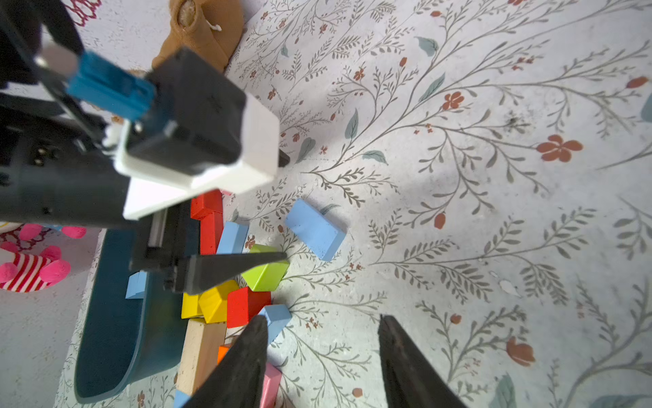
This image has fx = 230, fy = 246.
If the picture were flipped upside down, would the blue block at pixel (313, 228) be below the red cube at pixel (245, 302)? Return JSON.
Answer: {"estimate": "yes"}
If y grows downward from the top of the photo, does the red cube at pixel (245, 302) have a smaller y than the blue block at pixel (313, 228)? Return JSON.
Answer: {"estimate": "no"}
